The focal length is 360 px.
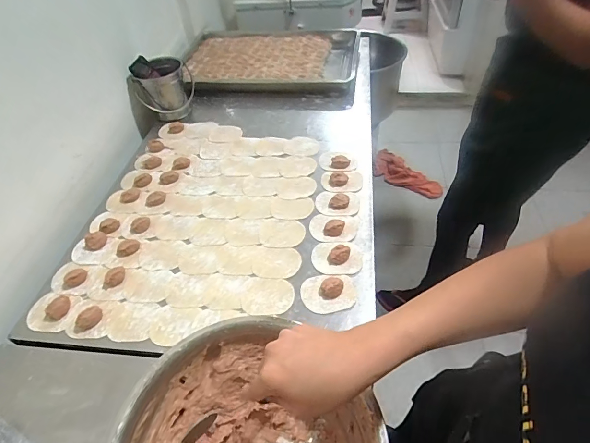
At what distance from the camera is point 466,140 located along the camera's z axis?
1016 millimetres

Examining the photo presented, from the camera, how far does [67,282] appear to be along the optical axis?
2.163 ft

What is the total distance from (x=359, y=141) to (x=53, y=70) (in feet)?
2.35

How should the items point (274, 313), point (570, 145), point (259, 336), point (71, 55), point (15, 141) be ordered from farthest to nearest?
point (570, 145) → point (71, 55) → point (15, 141) → point (274, 313) → point (259, 336)

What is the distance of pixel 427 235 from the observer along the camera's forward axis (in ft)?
5.64

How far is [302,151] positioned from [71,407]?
26.33 inches

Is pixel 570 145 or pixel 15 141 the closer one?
pixel 15 141

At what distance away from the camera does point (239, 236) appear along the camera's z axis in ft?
2.37

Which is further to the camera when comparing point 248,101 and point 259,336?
point 248,101

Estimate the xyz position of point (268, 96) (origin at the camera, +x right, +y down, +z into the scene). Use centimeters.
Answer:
(-7.9, -37.1, 108.3)

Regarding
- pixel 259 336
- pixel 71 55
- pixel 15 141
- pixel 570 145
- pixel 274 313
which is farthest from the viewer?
pixel 570 145

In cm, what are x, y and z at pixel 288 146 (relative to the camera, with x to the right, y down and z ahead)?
(-1.6, -18.6, 90.9)

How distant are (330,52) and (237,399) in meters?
1.14

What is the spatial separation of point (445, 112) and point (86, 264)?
223.4 centimetres

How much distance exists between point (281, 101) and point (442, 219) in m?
0.65

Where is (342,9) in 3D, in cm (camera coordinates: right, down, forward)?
(19.7, -88.2, 152.0)

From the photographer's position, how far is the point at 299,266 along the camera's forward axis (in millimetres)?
653

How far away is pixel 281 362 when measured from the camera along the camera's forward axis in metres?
0.31

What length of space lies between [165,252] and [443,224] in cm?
91.7

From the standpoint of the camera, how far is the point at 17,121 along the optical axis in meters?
0.73

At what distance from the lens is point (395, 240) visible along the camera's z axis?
1.72m

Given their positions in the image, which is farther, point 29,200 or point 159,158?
point 159,158

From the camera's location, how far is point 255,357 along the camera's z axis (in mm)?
476
